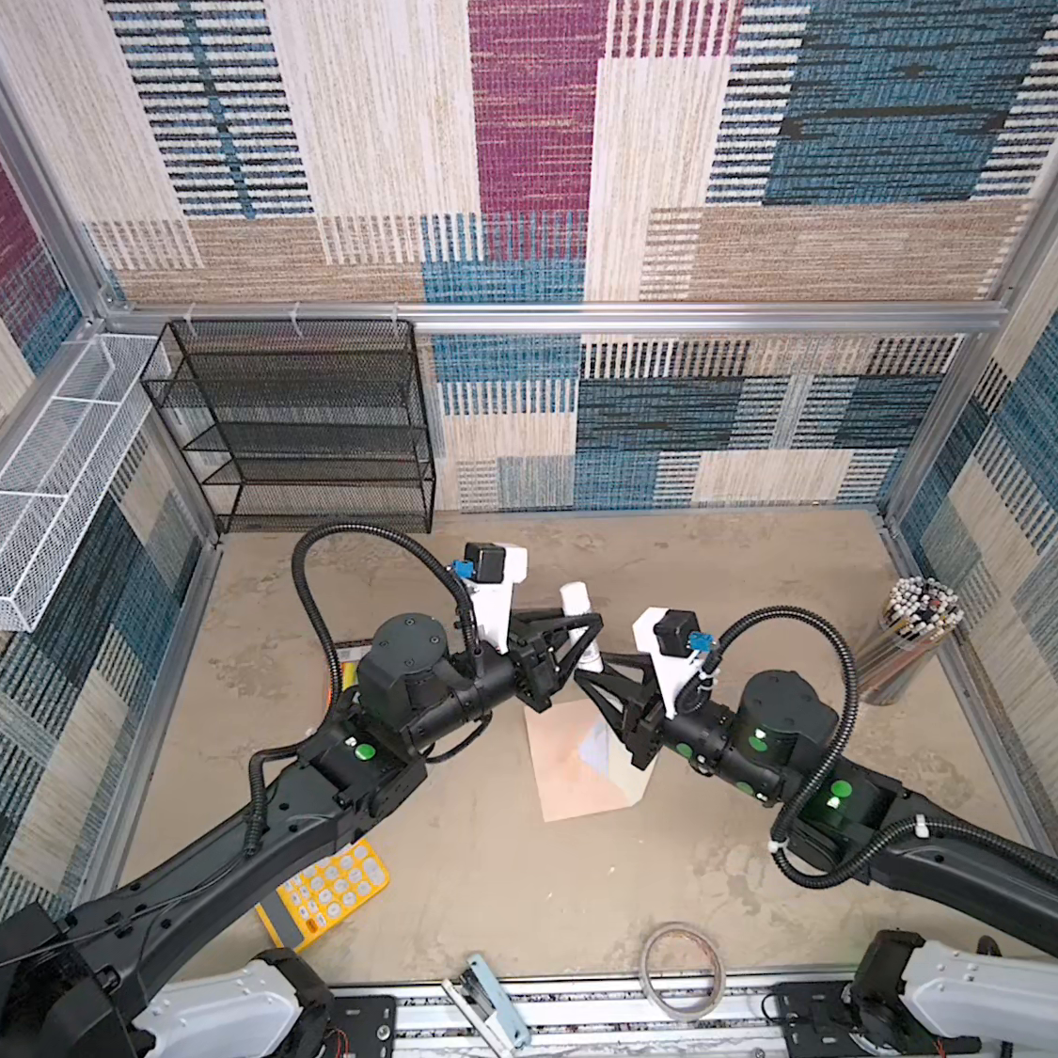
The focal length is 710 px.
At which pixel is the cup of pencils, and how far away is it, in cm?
(920, 613), 86.2 cm
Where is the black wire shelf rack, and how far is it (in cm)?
(288, 420), 111.7 cm
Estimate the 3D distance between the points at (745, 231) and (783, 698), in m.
0.637
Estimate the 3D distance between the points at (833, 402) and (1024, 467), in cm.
27.5
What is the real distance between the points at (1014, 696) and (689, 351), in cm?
65.7
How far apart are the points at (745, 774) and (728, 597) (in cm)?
56.1
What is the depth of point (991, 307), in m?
0.944
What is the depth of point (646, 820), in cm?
90.0
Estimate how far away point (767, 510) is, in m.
1.261
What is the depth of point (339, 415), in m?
1.114
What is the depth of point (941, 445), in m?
1.119
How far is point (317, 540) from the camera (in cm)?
55.6
